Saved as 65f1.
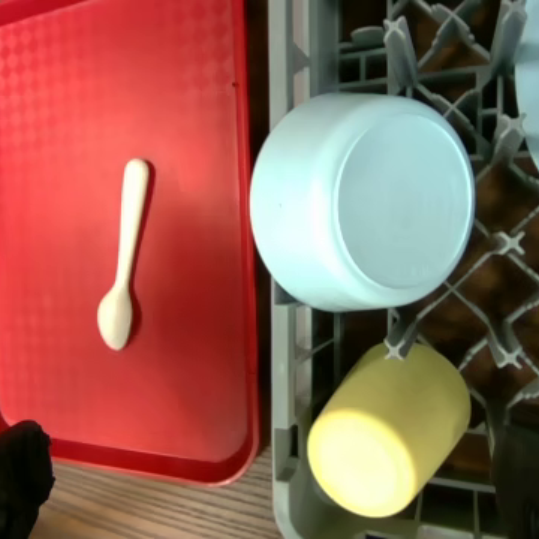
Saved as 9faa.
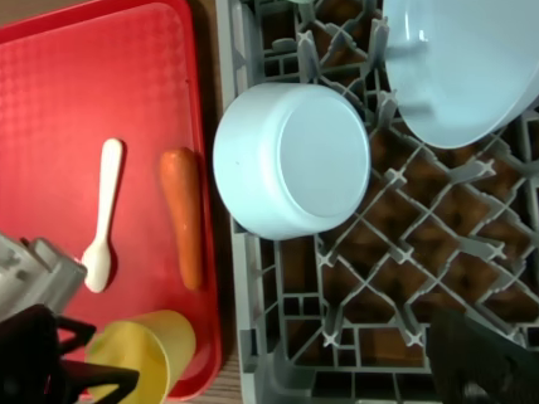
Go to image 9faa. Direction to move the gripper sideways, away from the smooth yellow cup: right.
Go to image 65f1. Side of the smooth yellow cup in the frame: right.
